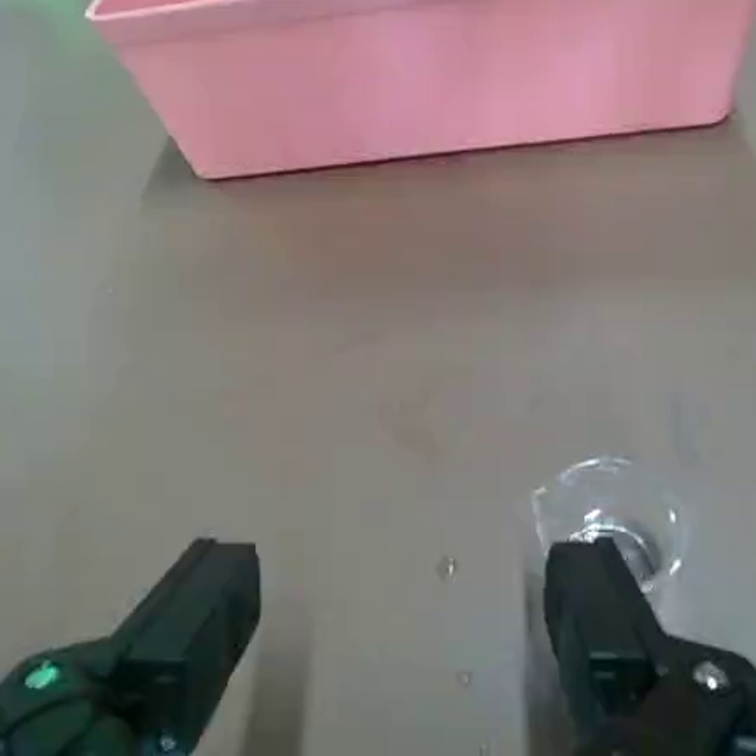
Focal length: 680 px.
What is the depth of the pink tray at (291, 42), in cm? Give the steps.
Actual span ≈ 30.0 cm
Edges: (114, 47), (744, 47)
Span in the image = 744 - 114 = 630 px
Depth = focal length × actual span / span in the image = 680 × 30.0 / 630 = 32.4 cm
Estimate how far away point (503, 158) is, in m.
0.365
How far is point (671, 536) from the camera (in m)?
0.220
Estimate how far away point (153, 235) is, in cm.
37.0
